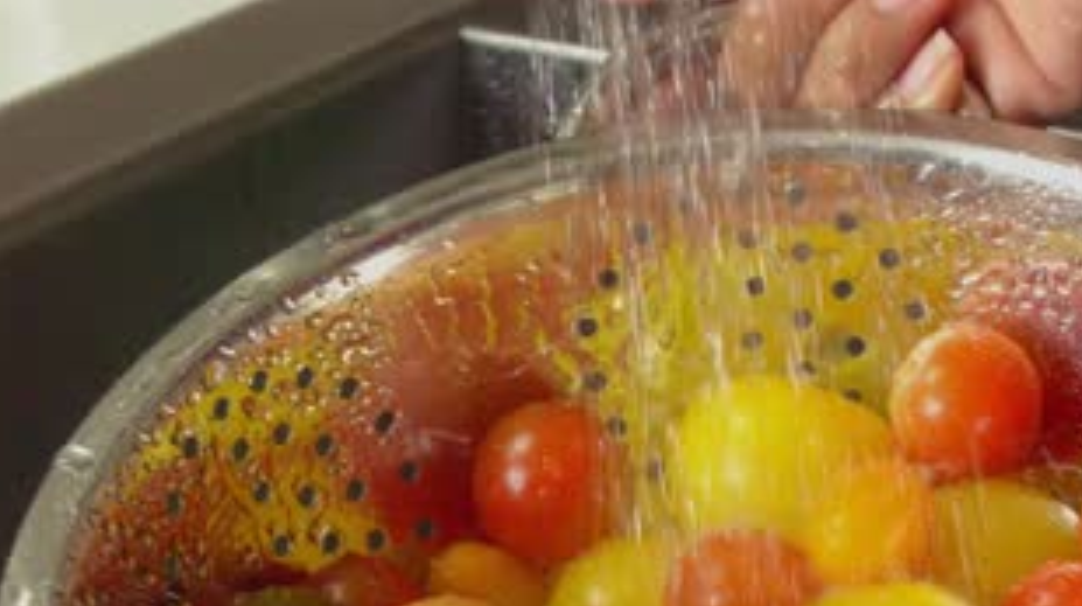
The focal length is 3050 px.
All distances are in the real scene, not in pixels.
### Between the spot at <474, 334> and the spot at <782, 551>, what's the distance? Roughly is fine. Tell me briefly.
3 inches or so.

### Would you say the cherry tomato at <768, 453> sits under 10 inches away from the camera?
no

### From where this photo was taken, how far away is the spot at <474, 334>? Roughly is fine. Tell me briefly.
Roughly 21 inches from the viewpoint.

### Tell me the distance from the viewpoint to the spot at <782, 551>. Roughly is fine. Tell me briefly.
Estimated at 20 inches.

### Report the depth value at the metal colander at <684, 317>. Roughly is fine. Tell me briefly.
21 inches or so.

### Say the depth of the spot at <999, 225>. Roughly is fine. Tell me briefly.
Maybe 21 inches.

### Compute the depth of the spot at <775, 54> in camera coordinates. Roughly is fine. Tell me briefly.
Depth: 22 inches.

